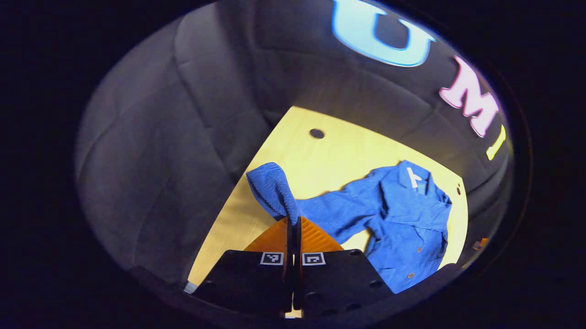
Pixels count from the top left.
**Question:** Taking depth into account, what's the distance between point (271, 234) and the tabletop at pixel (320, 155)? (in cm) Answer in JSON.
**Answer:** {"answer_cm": 38.9}

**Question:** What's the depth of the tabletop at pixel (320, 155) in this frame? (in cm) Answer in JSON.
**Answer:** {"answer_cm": 46.5}

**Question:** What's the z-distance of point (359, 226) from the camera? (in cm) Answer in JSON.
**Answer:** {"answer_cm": 30.8}

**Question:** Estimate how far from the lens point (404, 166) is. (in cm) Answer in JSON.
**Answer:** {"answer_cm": 43.1}

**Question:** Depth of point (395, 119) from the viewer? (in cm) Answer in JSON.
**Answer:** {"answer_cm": 41.1}

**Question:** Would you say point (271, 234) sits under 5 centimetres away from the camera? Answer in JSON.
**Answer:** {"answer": false}

